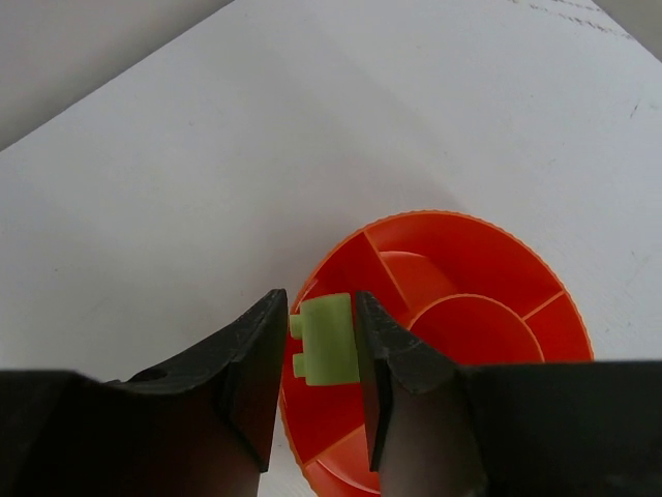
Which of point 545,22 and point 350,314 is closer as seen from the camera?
point 350,314

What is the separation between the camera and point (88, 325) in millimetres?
245

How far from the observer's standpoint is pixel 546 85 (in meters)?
0.344

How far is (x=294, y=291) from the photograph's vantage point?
26.9 cm

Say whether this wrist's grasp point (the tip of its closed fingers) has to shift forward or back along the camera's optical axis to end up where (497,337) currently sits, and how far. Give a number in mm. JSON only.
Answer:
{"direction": "forward", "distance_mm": 39}

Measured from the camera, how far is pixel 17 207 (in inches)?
10.03

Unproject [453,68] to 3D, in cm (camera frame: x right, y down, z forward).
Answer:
(9.9, -15.4, 33.3)

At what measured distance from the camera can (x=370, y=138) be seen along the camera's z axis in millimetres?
305

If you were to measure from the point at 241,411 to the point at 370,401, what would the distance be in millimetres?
36

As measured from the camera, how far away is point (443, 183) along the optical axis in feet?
1.001

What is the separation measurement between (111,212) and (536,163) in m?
0.318

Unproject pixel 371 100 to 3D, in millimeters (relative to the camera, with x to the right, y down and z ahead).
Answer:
(29, -119, 314)

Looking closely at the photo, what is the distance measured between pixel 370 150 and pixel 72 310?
8.88 inches

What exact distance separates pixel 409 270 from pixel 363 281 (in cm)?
6.7

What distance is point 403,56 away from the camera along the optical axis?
1.078 ft

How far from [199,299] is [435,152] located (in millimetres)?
203

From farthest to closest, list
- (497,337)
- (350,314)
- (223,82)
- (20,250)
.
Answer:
(223,82), (20,250), (497,337), (350,314)

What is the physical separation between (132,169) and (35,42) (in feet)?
0.303

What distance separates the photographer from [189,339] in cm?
25.2

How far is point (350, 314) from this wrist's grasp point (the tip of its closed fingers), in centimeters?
1.3

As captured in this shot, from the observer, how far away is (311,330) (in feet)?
0.485

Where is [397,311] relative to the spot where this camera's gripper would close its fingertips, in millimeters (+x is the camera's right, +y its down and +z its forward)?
(36, 11, 44)

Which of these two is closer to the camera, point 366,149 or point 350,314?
point 350,314

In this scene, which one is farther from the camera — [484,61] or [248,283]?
[484,61]

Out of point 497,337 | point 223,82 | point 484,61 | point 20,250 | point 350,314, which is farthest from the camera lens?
point 484,61

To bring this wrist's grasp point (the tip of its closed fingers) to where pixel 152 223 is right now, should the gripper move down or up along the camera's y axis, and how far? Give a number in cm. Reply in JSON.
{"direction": "up", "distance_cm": 3.7}

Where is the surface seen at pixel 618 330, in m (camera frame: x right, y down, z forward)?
(0.211, 0.057, 0.298)
